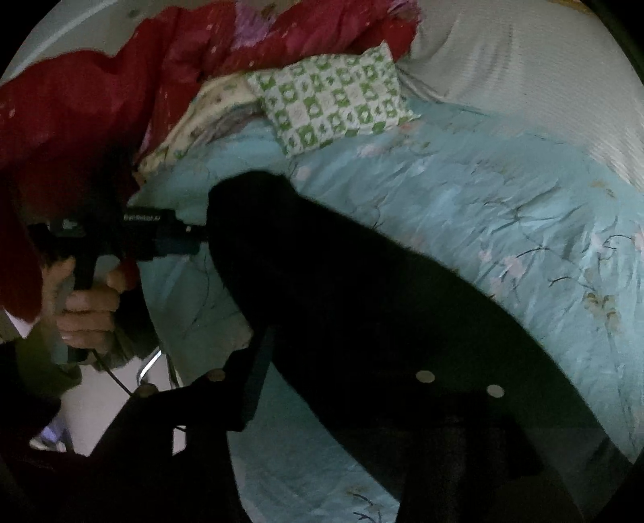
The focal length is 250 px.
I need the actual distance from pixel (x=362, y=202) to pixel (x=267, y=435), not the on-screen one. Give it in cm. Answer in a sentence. The distance separating pixel (x=362, y=202) and pixel (x=267, y=435) is roughly 27.8 centimetres.
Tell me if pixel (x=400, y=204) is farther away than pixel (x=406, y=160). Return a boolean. false
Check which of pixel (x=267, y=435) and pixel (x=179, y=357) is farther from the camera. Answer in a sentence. Of pixel (x=267, y=435) and pixel (x=179, y=357), the one farther from the camera is pixel (x=179, y=357).
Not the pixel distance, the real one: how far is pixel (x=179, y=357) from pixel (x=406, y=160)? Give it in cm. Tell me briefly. Straight-line distance, pixel (x=179, y=357) to pixel (x=406, y=160): 42.5 centimetres.
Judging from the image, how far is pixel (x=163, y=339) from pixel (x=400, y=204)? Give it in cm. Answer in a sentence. Measured in 3D, the distance from pixel (x=163, y=339) to pixel (x=400, y=204) is 33.6 centimetres.
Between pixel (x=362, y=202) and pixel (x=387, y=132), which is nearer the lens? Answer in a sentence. Of pixel (x=387, y=132) and pixel (x=362, y=202), the shallower in depth is pixel (x=362, y=202).
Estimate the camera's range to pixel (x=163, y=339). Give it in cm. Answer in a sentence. Pixel (x=163, y=339) appears at a camera distance of 24.8 centimetres.
